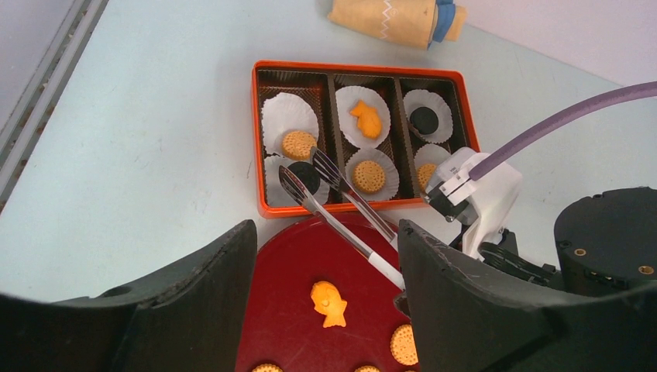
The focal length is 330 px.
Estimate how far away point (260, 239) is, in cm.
42.9
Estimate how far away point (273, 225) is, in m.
0.438
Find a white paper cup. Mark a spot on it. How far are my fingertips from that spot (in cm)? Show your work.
Where the fingertips would meet: pixel (326, 226), depth ≈ 14.9 cm
White paper cup: pixel (418, 98), depth ≈ 53.3 cm
Forward = object depth - fingertip depth = 53.3 - 14.9 = 38.4 cm
Right of the fingertips ≈ 14.3 cm
Down from the fingertips ≈ -15.9 cm
Total distance = sqrt(forward^2 + right^2 + down^2) = sqrt(38.4^2 + 14.3^2 + (-15.9)^2) = 44.0 cm
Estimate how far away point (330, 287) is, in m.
0.418
